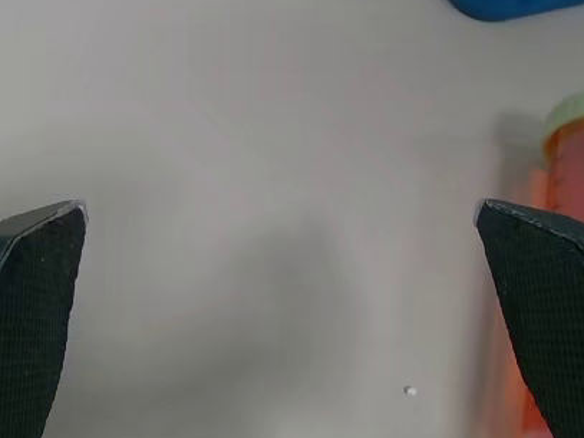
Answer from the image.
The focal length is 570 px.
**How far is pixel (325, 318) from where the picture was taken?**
Its depth is about 0.153 m.

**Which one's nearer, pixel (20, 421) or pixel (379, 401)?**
Pixel (20, 421) is closest.

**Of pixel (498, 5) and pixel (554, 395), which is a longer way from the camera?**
Pixel (498, 5) is further.

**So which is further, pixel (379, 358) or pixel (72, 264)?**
I'd go with pixel (379, 358).

